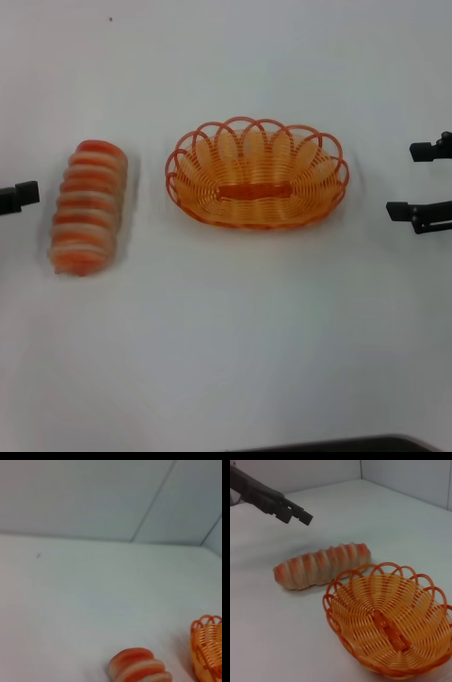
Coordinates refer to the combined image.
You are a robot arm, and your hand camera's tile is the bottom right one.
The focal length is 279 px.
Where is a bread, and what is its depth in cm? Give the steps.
Position in the image: (320, 567)
Endpoints: (275, 579), (371, 553)
Apparent size = √((371 - 275)² + (579 - 553)²) = 99 px
Physical size ≈ 14.5 cm
Depth = focal length · physical size / apparent size = 279 · 14.5 / 99 = 40.9 cm
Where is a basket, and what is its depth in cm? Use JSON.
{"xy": [392, 626], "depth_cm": 32.1}
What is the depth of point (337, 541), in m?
0.548
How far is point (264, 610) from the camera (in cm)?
37.5
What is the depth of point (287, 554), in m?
0.515
